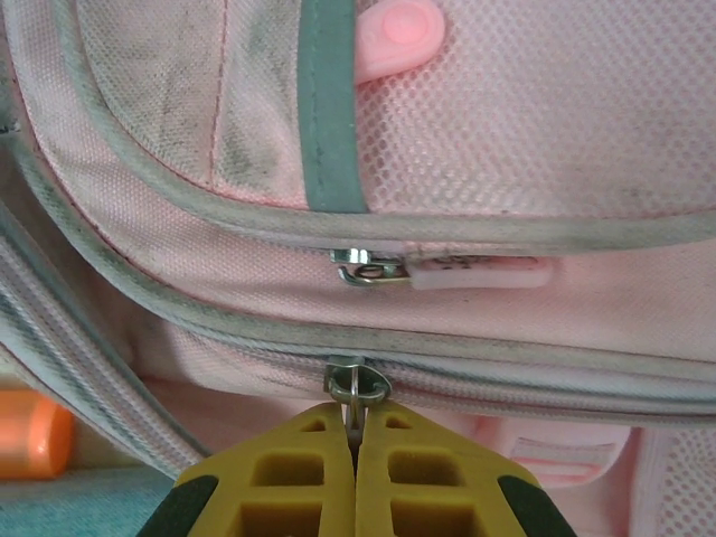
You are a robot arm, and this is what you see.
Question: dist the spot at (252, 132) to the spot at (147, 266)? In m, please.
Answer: approx. 0.036 meters

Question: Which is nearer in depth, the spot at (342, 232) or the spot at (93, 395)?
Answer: the spot at (342, 232)

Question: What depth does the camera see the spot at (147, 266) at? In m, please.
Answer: approx. 0.090 meters

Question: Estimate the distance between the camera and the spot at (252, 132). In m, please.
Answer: approx. 0.080 meters

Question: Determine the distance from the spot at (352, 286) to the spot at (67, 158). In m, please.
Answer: approx. 0.065 meters

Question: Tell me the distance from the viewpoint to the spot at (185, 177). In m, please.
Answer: approx. 0.081 meters

